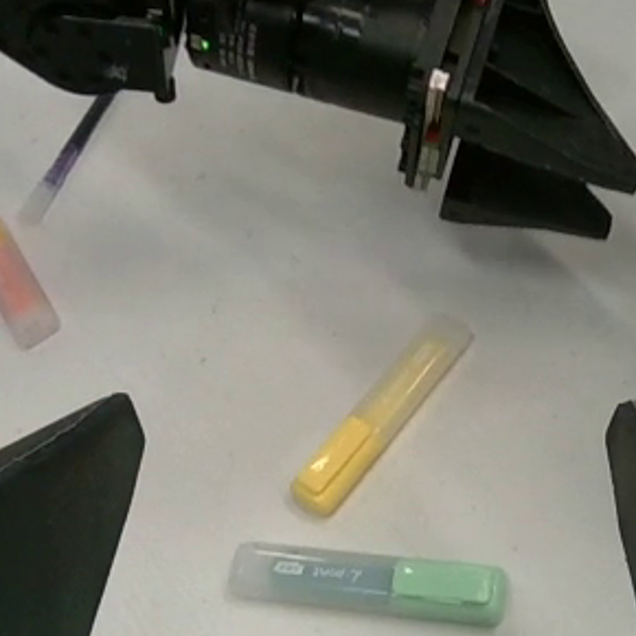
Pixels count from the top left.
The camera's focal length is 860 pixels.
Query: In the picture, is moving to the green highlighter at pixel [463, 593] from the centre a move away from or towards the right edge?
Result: towards
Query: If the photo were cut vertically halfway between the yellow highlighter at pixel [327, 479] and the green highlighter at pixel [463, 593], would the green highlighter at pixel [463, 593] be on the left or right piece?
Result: right
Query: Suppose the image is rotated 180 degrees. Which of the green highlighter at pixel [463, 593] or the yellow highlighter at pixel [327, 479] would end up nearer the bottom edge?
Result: the yellow highlighter
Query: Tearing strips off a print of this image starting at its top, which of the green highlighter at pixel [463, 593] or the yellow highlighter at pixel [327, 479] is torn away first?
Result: the yellow highlighter
